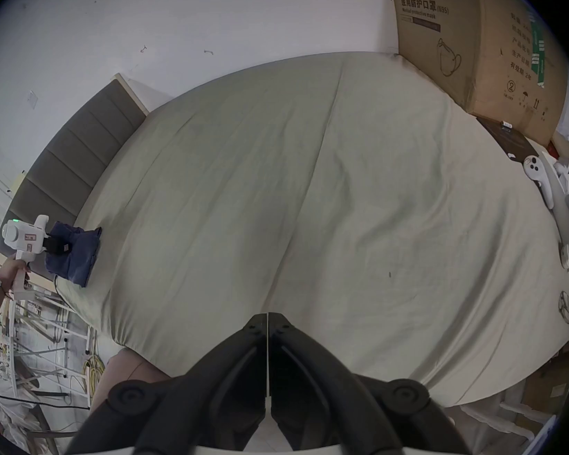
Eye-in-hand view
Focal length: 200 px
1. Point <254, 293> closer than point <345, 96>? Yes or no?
yes
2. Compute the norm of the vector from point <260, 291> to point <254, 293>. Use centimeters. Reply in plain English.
They're about 0.8 centimeters apart.
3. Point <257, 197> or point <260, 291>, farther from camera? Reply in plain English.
Point <257, 197> is the more distant one.
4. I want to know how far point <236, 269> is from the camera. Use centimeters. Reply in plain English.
Point <236, 269> sits about 25.5 centimeters away.
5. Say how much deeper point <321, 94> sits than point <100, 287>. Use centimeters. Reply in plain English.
About 14.3 centimeters further away.
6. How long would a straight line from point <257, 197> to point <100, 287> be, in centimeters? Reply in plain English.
Straight line: 41.3 centimeters.
